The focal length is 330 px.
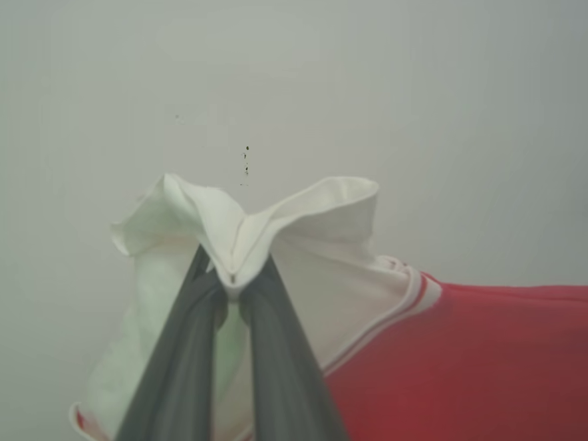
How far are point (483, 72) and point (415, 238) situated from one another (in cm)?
28.7

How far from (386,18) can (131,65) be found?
1.214 ft

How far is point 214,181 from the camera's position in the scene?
41.5cm

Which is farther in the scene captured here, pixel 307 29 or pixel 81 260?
pixel 307 29

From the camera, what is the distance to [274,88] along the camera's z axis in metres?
0.440

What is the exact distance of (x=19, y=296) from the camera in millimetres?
324

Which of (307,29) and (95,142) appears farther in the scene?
(307,29)

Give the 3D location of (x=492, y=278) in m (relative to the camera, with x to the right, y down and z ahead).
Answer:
(0.304, 0.088, 0.547)

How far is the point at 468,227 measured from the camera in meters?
0.538

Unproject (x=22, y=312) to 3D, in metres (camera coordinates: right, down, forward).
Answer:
(-0.300, 0.105, 0.324)

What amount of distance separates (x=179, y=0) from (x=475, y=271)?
0.574 m

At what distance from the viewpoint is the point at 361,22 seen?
18.62 inches

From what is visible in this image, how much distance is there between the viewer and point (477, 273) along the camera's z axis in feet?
1.760

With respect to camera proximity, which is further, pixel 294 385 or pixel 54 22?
pixel 54 22

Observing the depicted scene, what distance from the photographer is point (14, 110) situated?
330 mm

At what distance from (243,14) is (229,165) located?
0.683ft

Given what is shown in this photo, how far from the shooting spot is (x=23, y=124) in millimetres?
334

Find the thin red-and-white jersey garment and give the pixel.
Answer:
(489, 361)
